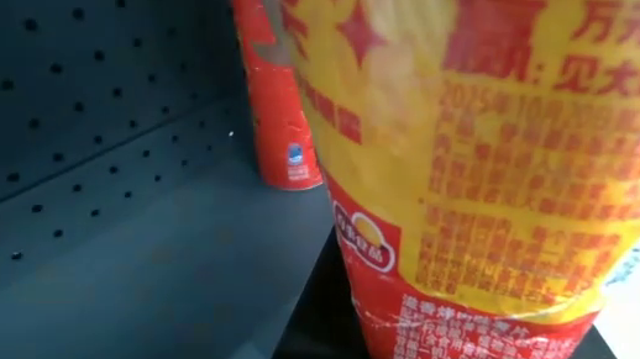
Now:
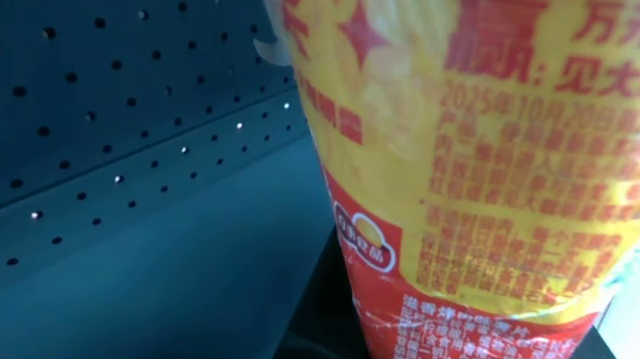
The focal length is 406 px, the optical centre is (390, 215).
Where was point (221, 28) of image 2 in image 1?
[200, 14]
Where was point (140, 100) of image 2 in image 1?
[125, 90]
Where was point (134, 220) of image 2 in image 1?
[130, 209]
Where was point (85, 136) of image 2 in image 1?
[74, 128]
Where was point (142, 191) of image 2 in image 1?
[136, 181]
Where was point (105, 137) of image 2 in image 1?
[95, 128]
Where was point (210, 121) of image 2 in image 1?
[197, 107]
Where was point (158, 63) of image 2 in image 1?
[139, 51]
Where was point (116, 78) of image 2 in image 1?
[99, 69]
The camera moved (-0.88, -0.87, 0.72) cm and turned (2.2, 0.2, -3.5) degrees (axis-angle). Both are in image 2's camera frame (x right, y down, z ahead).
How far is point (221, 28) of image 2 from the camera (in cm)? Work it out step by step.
Match in image 1: (200, 14)
Lens distortion: small
Without the rotation = (200, 14) rotated by (-2.2, -0.2, 3.5) degrees = (214, 22)
Parallax in x = 214 − 221 = -7 px, too small to triangulate
Depth ≈ 28.1 cm
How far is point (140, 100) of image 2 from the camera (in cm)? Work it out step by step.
Match in image 1: (125, 90)
Lens distortion: small
Without the rotation = (125, 90) rotated by (-2.2, -0.2, 3.5) degrees = (134, 91)
Parallax in y = 91 − 100 = -9 px, too small to triangulate
Depth ≈ 26.2 cm
